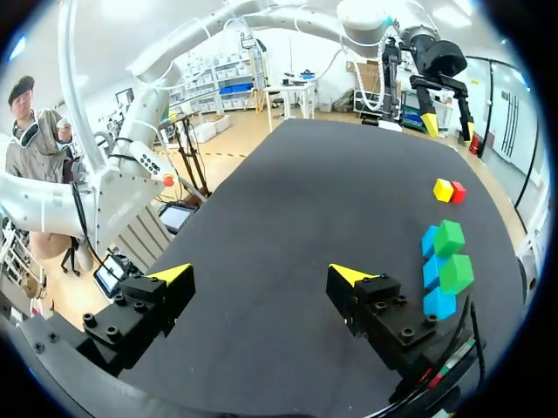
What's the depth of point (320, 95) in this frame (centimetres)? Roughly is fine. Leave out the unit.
343

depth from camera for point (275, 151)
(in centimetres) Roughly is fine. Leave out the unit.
41

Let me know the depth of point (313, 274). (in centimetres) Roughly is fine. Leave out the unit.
18

